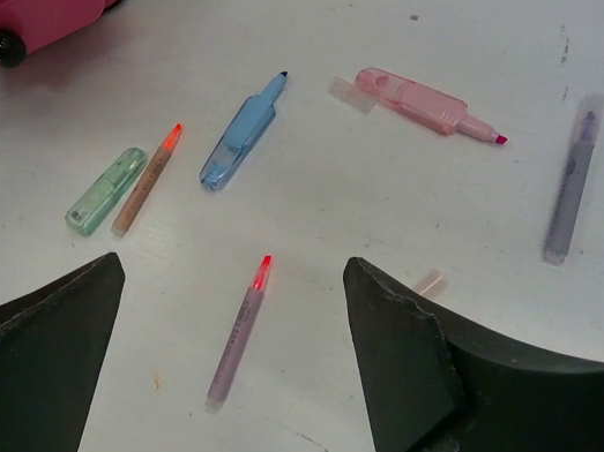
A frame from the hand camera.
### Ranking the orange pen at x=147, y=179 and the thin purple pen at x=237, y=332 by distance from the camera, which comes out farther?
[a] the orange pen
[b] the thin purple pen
[a] the orange pen

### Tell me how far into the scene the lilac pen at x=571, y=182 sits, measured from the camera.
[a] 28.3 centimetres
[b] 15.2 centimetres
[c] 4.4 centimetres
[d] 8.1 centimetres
[a] 28.3 centimetres

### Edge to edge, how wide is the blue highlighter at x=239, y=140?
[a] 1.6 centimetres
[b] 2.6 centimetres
[b] 2.6 centimetres

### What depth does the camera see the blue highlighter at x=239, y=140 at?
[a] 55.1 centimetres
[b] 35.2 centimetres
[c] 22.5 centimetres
[b] 35.2 centimetres

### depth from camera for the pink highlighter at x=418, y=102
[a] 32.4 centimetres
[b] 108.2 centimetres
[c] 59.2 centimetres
[a] 32.4 centimetres

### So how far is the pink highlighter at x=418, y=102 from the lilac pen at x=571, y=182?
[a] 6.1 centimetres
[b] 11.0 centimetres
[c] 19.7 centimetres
[b] 11.0 centimetres

